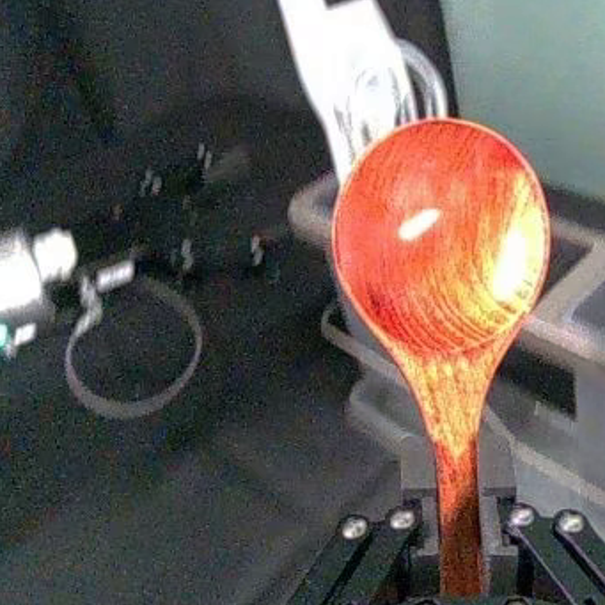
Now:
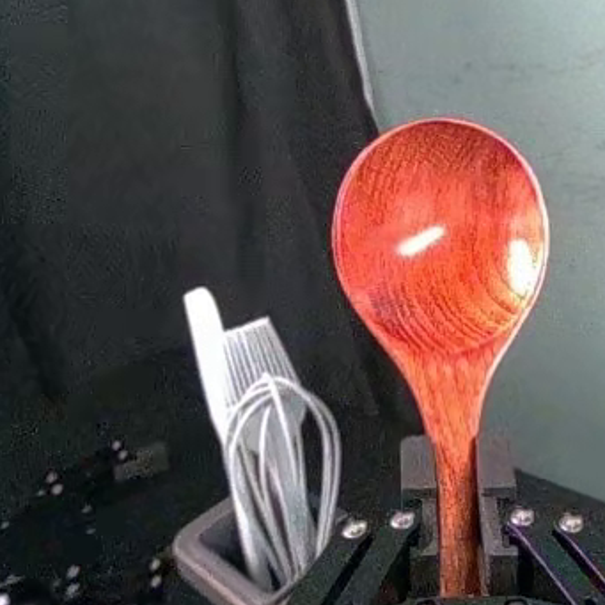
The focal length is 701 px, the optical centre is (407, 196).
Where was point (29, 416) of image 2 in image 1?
[88, 157]
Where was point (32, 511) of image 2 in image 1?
[140, 202]
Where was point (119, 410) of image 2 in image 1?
[174, 150]
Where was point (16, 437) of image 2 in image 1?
[81, 175]
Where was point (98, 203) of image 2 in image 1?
out of view
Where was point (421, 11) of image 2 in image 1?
out of view
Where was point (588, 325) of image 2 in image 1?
out of view
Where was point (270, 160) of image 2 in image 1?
out of view
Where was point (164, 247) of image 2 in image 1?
out of view
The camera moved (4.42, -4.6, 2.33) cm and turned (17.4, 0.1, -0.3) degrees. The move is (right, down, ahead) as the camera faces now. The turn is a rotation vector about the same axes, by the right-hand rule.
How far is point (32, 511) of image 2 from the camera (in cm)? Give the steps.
Match in image 1: (140, 202)
Lens distortion: small
With the camera's turn undone = (140, 202) rotated by (-17.4, -0.1, 0.3) degrees = (124, 421)
Disparity in x = 124 − 32 = 92 px
Pixels from centre = 124 − 407 = -283 px
Depth = (focal length × move right − pixels from centre × move ahead) ÷ disparity = (701 × 4.42 − (-283) × 2.33) ÷ 92 = (3098.42 − (-659.39)) ÷ 92 = 3757.81 ÷ 92 = 40.8 cm
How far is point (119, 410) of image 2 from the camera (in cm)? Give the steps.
Match in image 1: (174, 150)
Lens distortion: small
With the camera's turn undone = (174, 150) rotated by (-17.4, -0.1, 0.3) degrees = (166, 365)
Disparity in x = 166 − 119 = 47 px
Pixels from centre = 166 − 407 = -241 px
Depth = (focal length × move right − pixels from centre × move ahead) ÷ disparity = (701 × 4.42 − (-241) × 2.33) ÷ 47 = (3098.42 − (-561.53)) ÷ 47 = 3659.95 ÷ 47 = 77.9 cm
